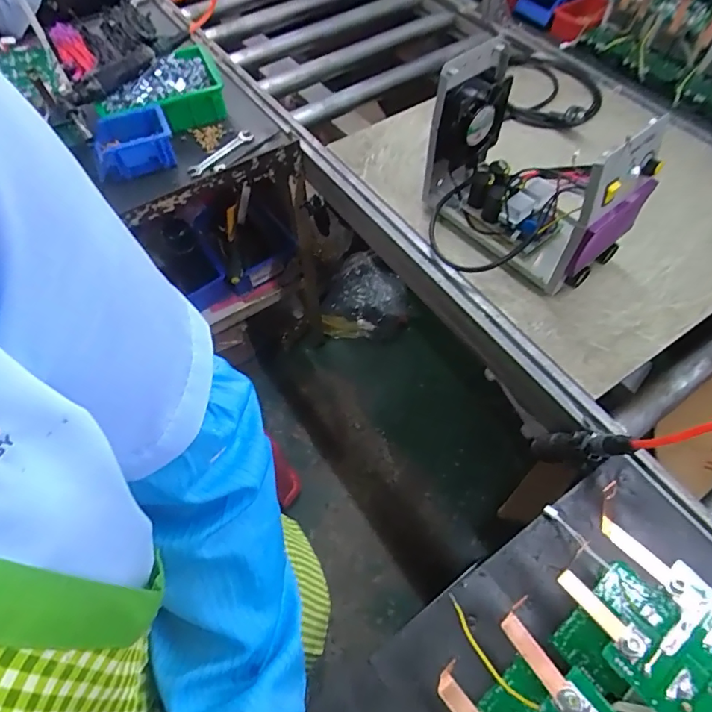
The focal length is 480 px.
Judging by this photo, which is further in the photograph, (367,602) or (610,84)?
(367,602)

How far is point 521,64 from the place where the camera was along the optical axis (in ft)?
3.648

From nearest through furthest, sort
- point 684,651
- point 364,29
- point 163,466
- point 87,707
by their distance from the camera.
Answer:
1. point 87,707
2. point 163,466
3. point 684,651
4. point 364,29

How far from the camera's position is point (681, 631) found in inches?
15.34

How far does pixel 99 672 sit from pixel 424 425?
1.246 metres

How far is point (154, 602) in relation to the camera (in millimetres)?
206

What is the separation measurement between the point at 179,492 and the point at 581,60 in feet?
4.116

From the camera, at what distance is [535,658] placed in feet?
1.263

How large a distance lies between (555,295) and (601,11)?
30.53 inches

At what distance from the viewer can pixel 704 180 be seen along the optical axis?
0.859 metres

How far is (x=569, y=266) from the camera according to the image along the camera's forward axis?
681mm

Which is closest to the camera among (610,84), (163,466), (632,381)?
(163,466)

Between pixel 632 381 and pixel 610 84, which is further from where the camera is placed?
pixel 610 84

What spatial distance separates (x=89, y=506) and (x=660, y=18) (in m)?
1.246

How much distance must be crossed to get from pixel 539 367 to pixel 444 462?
71.2 cm

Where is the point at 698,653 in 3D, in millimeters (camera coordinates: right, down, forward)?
(273, 237, 382)

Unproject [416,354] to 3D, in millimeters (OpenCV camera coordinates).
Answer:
(187, -3, 1488)

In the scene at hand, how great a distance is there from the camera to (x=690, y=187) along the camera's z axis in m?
0.861

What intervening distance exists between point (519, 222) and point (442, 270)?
0.470 ft

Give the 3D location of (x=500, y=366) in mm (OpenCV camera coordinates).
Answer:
(226, 16, 750)

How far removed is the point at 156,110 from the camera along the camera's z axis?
3.000 ft

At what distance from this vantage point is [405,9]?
1.386 meters

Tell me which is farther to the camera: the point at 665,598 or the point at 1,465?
the point at 665,598
